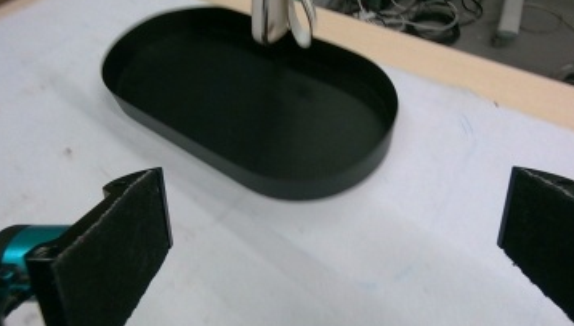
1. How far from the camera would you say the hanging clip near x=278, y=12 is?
0.270m.
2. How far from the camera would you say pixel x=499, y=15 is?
1.394m.
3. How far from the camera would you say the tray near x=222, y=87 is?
0.346m.
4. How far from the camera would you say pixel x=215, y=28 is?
0.395m.
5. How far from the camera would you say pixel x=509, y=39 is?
1.263m.
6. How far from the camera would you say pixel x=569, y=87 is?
0.326m.
